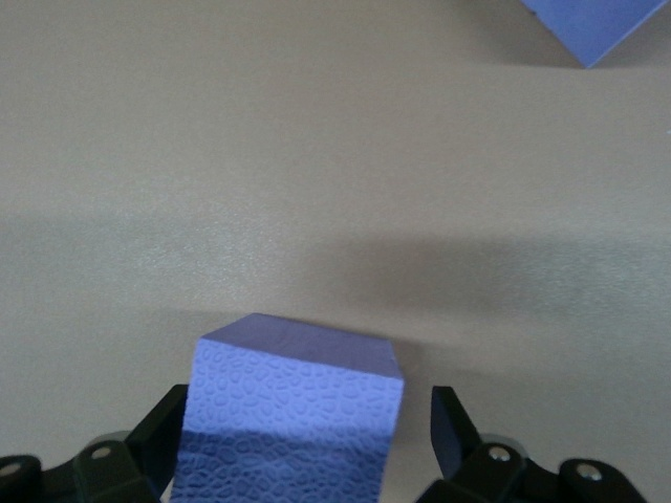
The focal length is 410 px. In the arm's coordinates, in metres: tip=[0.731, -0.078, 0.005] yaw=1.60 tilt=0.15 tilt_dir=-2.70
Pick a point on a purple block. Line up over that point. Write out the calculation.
Purple block: at (288, 424)
Spot straight below the gripper: (313, 409)
Offset right in the image ≈ 0.000 m
Offset up in the image ≈ 0.012 m (as if seen from straight overhead; perspective puts the point's pixel below the landing spot)
Image right, in the arm's axes = (cos(yaw), sin(yaw)) = (cos(1.60), sin(1.60)) = (-0.029, 1.000)
Image up, in the arm's axes = (-sin(yaw), cos(yaw)) = (-1.000, -0.029)
Move = offset right * image right + offset up * image up = 0.000 * (-0.029, 1.000) + 0.012 * (-1.000, -0.029) = (-0.012, 0.000) m
New position = tip + move = (0.731, -0.078) + (-0.012, 0.000) = (0.719, -0.078) m
Distance to move = sqrt((-0.012)^2 + 0.000^2) = 0.012 m
Lined up already (within 0.02 m)? 0.012 < 0.02, so yes
